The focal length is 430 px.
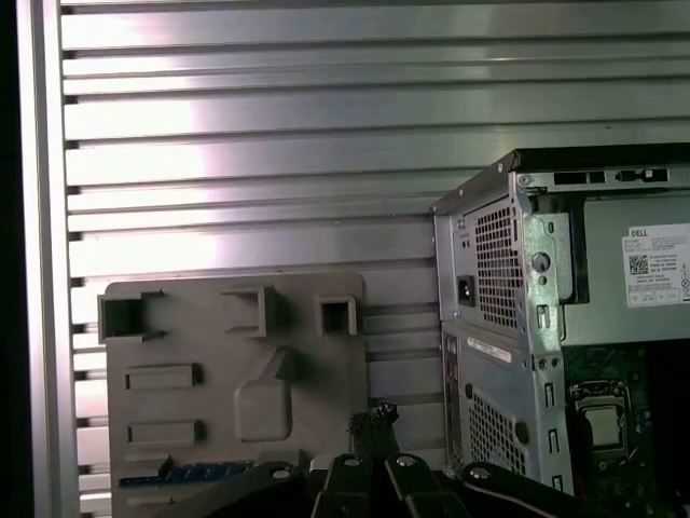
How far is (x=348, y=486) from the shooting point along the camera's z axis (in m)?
0.097

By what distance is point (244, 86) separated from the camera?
1.237ft

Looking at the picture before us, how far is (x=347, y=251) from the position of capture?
1.231 ft

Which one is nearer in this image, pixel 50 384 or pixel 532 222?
pixel 532 222

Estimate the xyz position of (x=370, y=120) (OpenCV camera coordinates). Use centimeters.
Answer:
(2.4, -12.9, 38.1)

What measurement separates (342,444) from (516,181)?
26.0cm

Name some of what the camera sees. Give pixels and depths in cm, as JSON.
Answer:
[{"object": "holder", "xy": [217, 357], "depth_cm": 35.9}]

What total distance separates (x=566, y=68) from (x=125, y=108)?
1.315 ft

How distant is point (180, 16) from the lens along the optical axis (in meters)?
0.376

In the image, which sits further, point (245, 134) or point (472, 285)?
point (245, 134)

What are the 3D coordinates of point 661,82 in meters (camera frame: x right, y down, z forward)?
(0.298, -0.171, 0.396)

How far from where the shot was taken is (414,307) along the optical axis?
0.377m

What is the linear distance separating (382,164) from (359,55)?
10.1 centimetres

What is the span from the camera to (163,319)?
35.9 cm

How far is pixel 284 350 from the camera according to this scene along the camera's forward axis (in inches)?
13.85

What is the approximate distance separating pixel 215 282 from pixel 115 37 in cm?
23.5

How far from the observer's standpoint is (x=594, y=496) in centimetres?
21.6

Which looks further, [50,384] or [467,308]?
[50,384]
